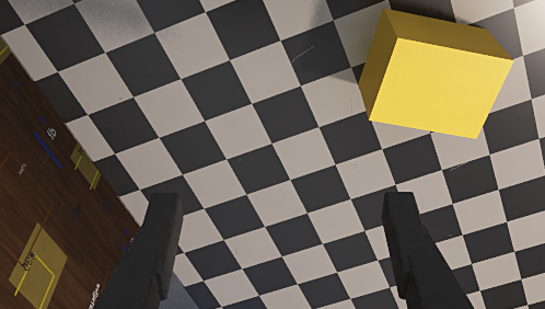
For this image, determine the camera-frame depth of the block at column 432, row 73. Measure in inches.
About 7.2 in from the camera.
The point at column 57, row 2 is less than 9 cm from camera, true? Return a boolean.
False
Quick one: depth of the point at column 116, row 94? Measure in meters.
Around 0.215 m.
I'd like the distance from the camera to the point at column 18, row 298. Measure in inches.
Maybe 20.4 in.
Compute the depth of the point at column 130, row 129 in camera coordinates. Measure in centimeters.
22.4 cm, roughly.
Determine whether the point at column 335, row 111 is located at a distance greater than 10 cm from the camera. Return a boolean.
True
